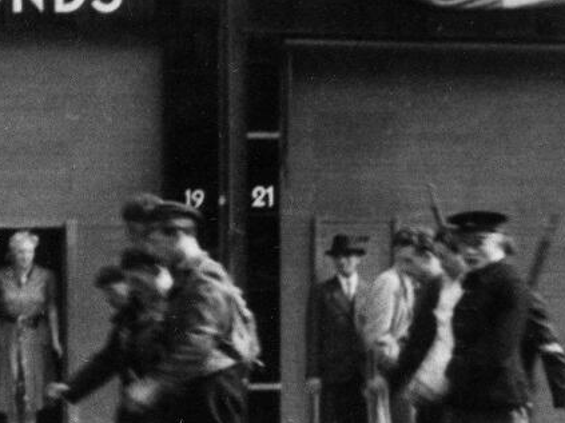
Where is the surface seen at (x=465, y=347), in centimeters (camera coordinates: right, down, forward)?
(89, 66, 1295)

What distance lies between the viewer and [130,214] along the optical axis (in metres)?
12.8

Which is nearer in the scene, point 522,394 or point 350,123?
point 522,394

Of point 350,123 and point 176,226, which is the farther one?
point 350,123

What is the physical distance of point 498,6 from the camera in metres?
19.0

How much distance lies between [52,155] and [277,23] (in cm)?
182

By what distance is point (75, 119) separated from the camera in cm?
1869

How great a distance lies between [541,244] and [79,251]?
212 inches

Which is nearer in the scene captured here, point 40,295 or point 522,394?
point 522,394

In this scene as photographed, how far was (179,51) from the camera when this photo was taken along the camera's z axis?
61.6 ft

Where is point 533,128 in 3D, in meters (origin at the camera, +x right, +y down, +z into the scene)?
(1.84, -0.61, 19.53)

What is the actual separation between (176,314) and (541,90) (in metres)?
7.54

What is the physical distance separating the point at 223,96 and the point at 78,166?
112 cm

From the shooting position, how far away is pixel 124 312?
12895 mm

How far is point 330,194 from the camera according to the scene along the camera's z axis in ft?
62.7

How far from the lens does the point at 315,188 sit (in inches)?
752

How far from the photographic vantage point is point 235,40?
1883 cm

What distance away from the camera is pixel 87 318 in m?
18.7

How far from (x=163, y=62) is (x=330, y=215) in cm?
161

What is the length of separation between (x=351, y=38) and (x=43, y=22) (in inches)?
85.6

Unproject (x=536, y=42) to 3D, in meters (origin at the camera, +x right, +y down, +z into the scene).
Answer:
(1.84, -1.23, 19.35)
